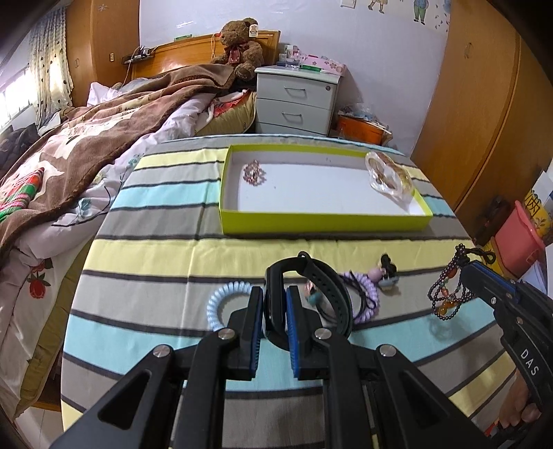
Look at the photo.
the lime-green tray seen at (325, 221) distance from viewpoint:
21.8 centimeters
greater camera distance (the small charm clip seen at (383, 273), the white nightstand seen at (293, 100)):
The white nightstand
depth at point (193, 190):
27.0 centimeters
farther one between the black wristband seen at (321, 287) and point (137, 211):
Point (137, 211)
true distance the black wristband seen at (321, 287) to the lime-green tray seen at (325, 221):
10.1 centimeters
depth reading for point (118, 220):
22.7 centimeters
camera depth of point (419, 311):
17.9 centimeters
